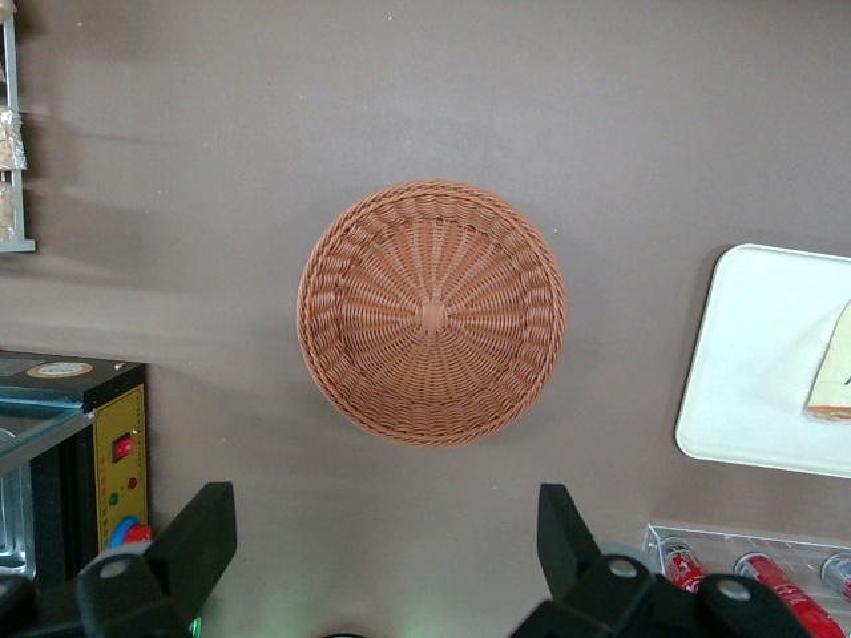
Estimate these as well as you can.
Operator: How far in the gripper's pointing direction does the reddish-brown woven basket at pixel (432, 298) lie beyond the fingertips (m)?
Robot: Roughly 0.443 m ahead of the tips.
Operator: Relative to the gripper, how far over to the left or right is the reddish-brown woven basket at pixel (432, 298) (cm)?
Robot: 1.9 cm to the right or so.
